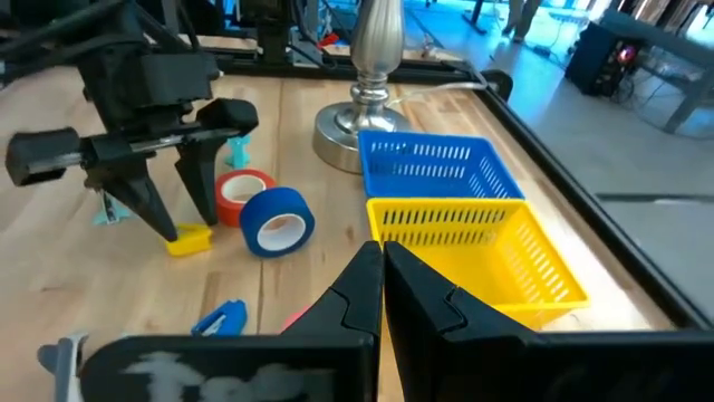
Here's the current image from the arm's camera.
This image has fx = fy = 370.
How much is the width of the blue tape roll at (276, 207)?
(A) 5.6 cm
(B) 51.1 cm
(C) 11.8 cm
(D) 24.5 cm
(A) 5.6 cm
Which sits closer to the camera, the red roll at (241, 183) or the blue tape roll at (276, 207), in this frame?
(A) the red roll
(B) the blue tape roll
(B) the blue tape roll
